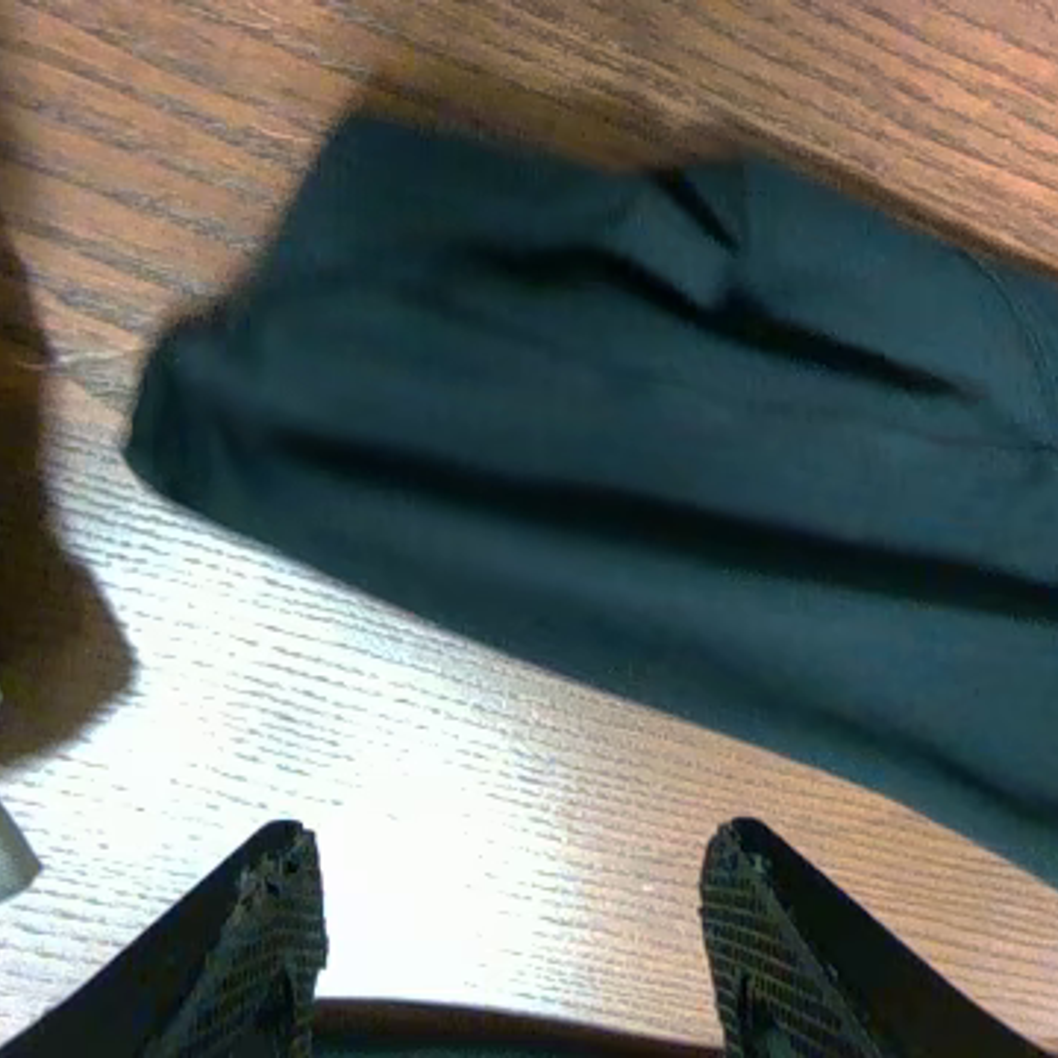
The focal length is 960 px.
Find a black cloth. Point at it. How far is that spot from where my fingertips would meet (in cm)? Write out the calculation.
Where the fingertips would meet: at (507, 867), depth ≈ 9.5 cm
Black cloth: at (733, 445), depth ≈ 22.3 cm
Ahead = object depth − fingertip depth = 22.3 − 9.5 = 12.8 cm
Right of the fingertips ≈ 5.1 cm
Down from the fingertips ≈ -5.4 cm
Distance = √(ahead² + right² + down²) = √(12.8² + 5.1² + (-5.4)²) = 14.8 cm
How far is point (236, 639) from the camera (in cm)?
22.0
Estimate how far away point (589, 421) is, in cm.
21.8
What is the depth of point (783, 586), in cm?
23.4
